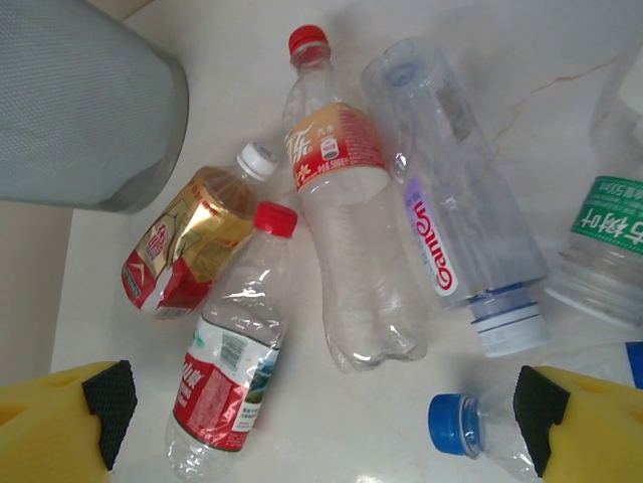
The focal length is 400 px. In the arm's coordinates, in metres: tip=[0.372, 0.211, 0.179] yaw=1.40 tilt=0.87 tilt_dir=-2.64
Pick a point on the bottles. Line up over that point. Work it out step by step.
Bottles: pixel (347, 251)
Where the gripper would land: (477, 346)
Error right in the image ≈ -0.072 m
Error up in the image ≈ 0.054 m
Image right, in the arm's axes = (cos(yaw), sin(yaw)) = (cos(1.40), sin(1.40)) = (0.170, 0.985)
Image up, in the arm's axes = (-sin(yaw), cos(yaw)) = (-0.985, 0.170)
Move = error right · image right + error up · image up = -0.072 · (0.170, 0.985) + 0.054 · (-0.985, 0.170) = (-0.065, -0.062) m
New position = tip + move = (0.372, 0.211) + (-0.065, -0.062) = (0.307, 0.149) m
Distance to move = √((-0.065)² + (-0.062)²) = 0.090 m
Lined up before the move (within 0.02 m)? 0.090 ≥ 0.02, so no
